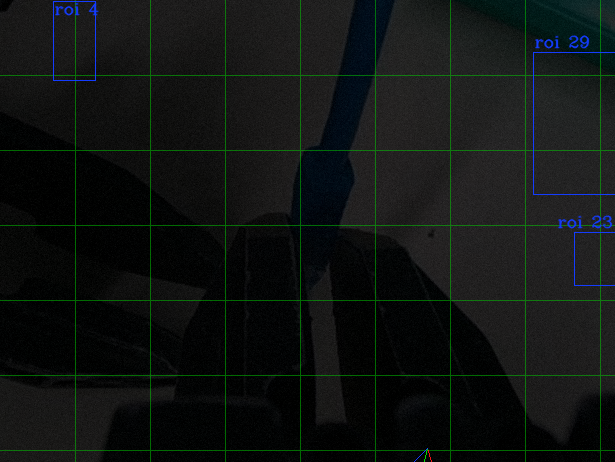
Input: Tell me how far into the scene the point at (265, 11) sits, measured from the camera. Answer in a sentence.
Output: I'd estimate 18.6 cm.
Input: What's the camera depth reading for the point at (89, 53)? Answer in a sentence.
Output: That's 16.5 cm.
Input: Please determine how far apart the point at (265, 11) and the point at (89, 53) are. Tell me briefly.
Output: Roughly 5.5 cm in a straight line.
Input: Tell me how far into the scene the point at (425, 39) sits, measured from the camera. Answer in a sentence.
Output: The point at (425, 39) sits about 20.0 cm away.
